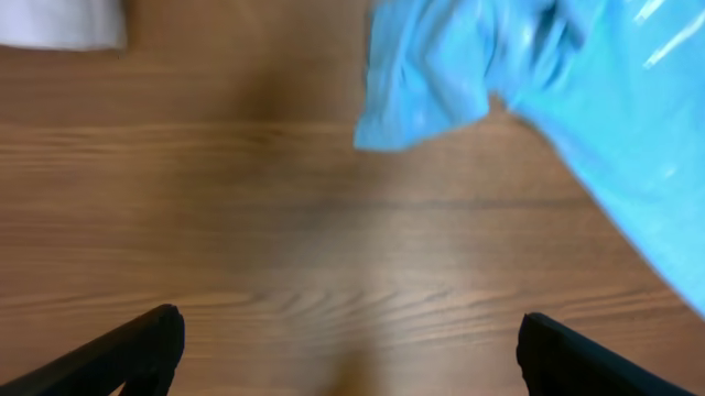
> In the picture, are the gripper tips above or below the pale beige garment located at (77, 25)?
below
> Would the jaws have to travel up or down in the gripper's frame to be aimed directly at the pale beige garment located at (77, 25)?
up
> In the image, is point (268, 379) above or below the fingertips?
below
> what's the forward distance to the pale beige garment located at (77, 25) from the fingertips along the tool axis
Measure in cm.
around 16.0cm
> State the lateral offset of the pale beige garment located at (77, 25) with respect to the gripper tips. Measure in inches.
left: 6.4in
